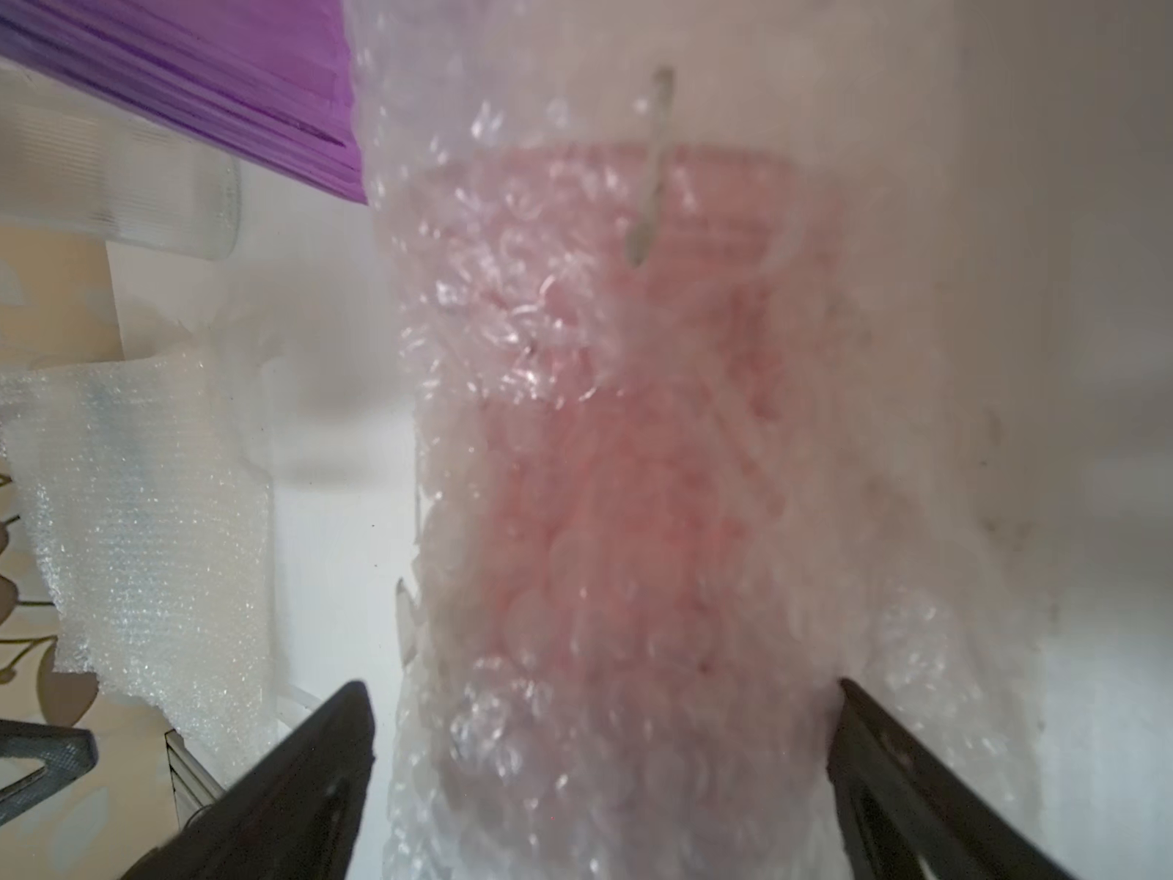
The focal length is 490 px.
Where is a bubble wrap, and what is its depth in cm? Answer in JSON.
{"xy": [146, 502], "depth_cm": 46.2}
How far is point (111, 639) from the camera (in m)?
0.513
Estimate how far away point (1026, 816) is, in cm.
11.6
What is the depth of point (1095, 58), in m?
0.096
